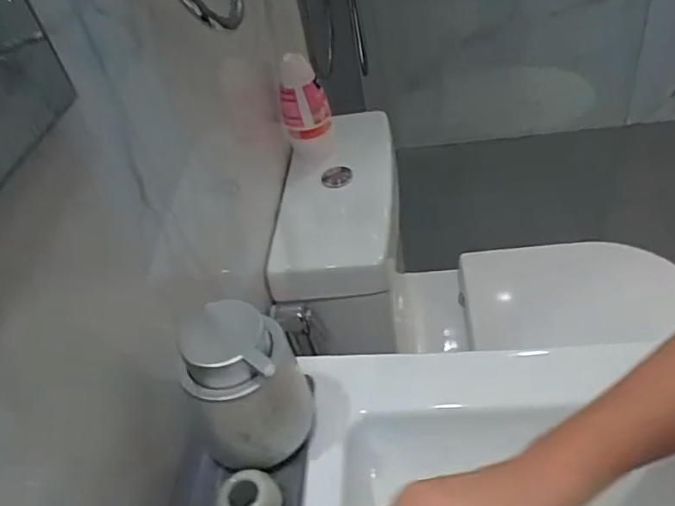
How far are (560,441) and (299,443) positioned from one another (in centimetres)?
22.1

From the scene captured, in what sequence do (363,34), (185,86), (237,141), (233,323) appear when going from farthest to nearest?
(363,34), (237,141), (185,86), (233,323)

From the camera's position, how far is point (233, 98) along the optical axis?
30.50 inches

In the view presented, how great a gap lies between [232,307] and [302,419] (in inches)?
4.65

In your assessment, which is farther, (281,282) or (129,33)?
(281,282)

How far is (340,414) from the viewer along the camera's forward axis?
1.571 ft

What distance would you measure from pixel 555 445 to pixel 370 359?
0.245m

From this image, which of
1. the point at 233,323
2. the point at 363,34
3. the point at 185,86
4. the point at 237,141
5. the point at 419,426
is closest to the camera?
the point at 233,323

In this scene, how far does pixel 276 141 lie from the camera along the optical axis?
2.789 feet

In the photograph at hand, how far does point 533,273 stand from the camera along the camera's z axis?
1224 millimetres

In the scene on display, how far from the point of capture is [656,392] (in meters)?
0.303

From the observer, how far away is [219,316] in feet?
1.292

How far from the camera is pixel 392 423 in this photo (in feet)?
1.551

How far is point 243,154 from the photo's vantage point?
79.5 centimetres

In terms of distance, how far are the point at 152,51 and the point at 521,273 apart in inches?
38.43

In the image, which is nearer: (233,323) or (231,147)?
(233,323)

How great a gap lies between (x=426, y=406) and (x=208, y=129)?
460 mm

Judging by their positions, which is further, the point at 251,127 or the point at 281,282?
the point at 251,127

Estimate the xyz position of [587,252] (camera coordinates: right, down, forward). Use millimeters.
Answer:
(537, -1, 1167)

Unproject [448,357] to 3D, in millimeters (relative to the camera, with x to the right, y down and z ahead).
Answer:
(102, 96, 506)

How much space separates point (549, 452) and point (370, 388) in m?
0.228

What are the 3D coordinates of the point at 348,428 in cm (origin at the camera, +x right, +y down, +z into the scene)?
(1.0, 14.8, 47.1)

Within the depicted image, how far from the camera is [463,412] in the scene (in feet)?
1.544
